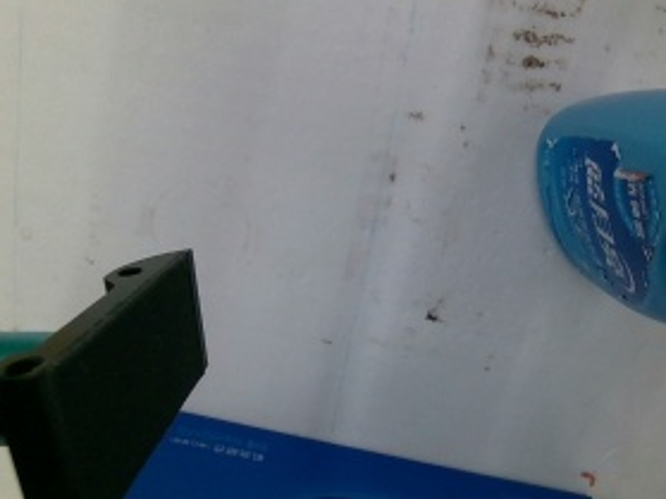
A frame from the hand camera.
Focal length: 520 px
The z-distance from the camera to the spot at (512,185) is 249mm.
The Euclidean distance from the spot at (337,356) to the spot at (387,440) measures 57mm.
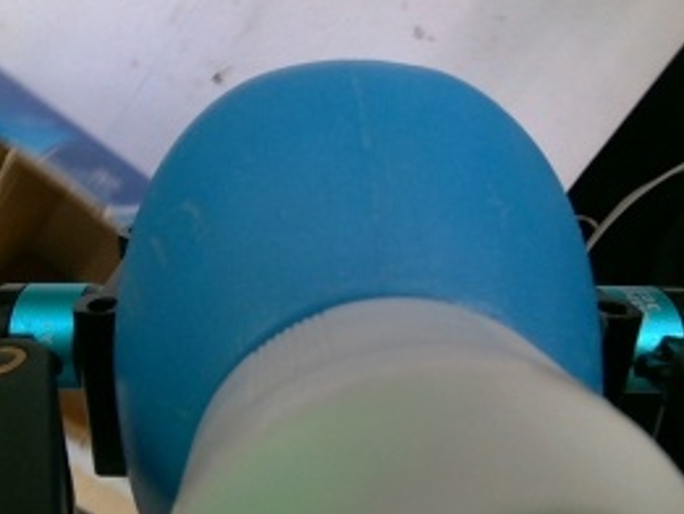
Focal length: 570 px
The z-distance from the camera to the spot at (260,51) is 387mm.
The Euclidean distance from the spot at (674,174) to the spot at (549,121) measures 175mm.
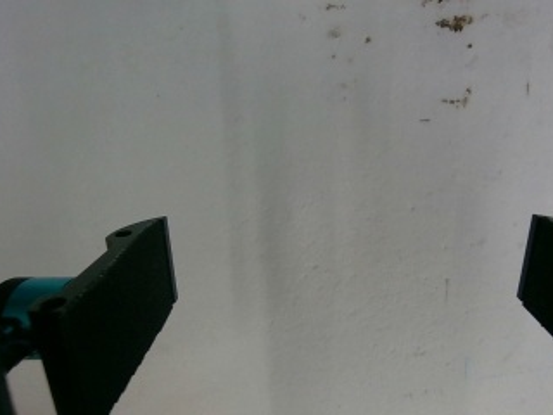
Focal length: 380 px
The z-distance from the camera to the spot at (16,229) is 178mm.
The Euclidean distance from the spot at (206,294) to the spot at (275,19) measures 129mm.
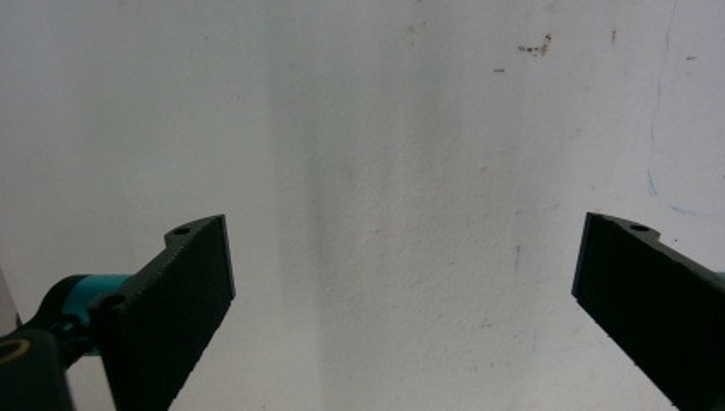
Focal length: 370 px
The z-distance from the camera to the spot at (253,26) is 142mm.
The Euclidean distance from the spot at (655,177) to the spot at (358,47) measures 152mm.
